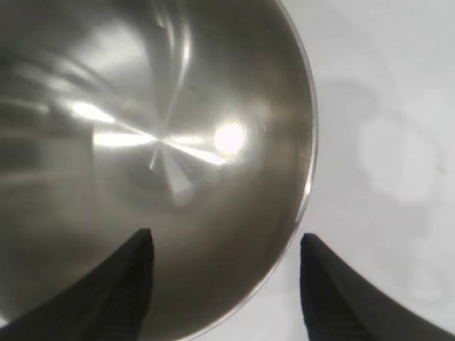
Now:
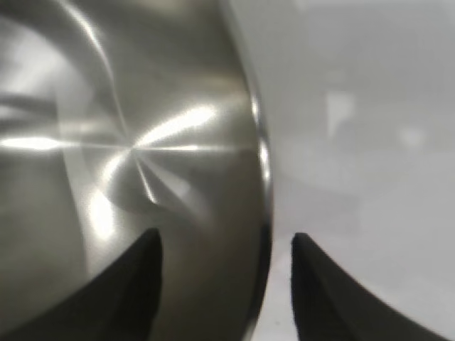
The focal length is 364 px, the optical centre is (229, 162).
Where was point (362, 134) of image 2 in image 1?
[336, 147]
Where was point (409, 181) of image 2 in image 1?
[364, 183]
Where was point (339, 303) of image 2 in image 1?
on the gripper
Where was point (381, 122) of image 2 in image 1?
[350, 140]
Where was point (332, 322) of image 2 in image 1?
on the gripper
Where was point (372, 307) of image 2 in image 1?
on the gripper
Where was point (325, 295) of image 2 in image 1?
on the gripper
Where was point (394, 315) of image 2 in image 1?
on the gripper
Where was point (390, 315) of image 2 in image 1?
on the gripper
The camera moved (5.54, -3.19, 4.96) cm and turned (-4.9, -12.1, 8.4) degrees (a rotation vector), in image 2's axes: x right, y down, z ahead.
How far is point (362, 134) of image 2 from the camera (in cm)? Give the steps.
Match in image 1: (336, 147)
Lens distortion: small
With the camera's turn undone = (336, 147) rotated by (4.9, 12.1, -8.4) degrees = (422, 90)
Parallax in x = 422 - 362 = 60 px
Pixels from centre = 422 - 229 = 193 px
Depth = (focal length · move right - pixels from centre · move ahead) / parallax = (364 · 5.54 - 193 · 4.96) / 60 = (2016.56 - 957.28) / 60 = 1059.28 / 60 = 17.7 cm
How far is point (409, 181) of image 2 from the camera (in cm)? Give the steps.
Match in image 1: (364, 183)
Lens distortion: small
With the camera's turn undone = (364, 183) rotated by (4.9, 12.1, -8.4) degrees = (460, 124)
Parallax in y = 124 - 181 = -57 px
Pixels from centre = 124 - 162 = -38 px
Depth = (focal length · move down - pixels from centre · move ahead) / parallax = (364 · (-3.19) - (-38) · 4.96) / (-57) = (-1161.16 - (-188.48)) / (-57) = -972.68 / (-57) = 17.1 cm
